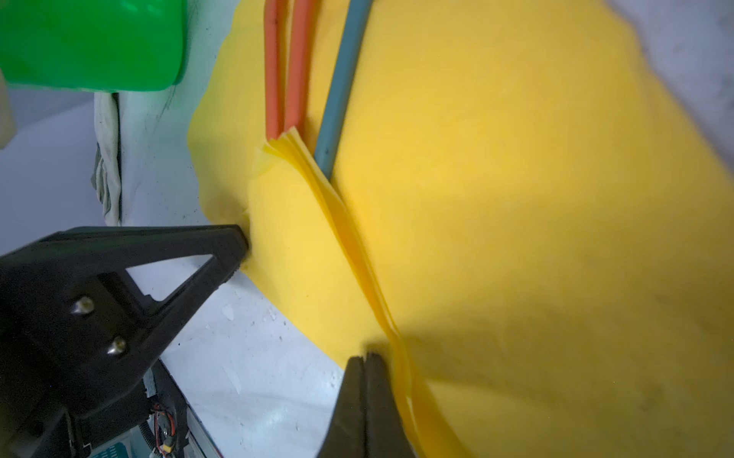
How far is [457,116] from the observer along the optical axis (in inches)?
2.68

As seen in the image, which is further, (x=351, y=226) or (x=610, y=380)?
(x=351, y=226)

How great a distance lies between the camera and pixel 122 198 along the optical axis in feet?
1.231

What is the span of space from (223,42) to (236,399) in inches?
8.44

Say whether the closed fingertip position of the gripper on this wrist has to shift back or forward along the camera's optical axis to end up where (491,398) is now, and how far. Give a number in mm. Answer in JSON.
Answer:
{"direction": "back", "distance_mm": 25}

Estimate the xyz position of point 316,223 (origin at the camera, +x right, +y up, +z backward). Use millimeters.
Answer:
(-18, 0, -102)

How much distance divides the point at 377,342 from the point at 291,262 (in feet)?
0.162

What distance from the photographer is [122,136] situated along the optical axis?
0.339 m

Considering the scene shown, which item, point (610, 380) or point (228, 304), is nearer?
point (610, 380)

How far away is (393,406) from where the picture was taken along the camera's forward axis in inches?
2.73

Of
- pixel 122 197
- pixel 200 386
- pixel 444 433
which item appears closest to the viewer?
pixel 444 433

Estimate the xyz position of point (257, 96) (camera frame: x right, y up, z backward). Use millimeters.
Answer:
(-51, 57, -125)

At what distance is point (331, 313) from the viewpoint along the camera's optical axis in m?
0.104

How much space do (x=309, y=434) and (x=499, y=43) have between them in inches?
6.56

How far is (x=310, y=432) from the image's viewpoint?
0.423 feet

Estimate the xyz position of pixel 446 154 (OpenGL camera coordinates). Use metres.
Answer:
(0.023, 0.017, -0.071)

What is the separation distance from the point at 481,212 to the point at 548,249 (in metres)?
0.016

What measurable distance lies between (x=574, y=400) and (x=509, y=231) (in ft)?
0.125

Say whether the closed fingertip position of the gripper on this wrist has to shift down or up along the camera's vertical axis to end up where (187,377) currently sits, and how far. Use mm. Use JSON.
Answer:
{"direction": "down", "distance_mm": 92}

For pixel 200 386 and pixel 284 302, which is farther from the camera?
pixel 200 386

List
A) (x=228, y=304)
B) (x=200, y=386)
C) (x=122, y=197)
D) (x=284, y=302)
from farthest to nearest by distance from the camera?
(x=122, y=197), (x=200, y=386), (x=228, y=304), (x=284, y=302)

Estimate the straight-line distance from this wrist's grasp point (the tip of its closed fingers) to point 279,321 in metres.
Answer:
0.062

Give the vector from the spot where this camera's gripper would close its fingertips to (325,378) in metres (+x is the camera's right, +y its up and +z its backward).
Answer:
(-0.016, -0.016, -0.024)

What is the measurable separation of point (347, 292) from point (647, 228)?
0.080 m

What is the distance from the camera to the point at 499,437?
69mm

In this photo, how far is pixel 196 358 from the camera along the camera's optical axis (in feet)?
0.752

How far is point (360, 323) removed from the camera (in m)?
0.095
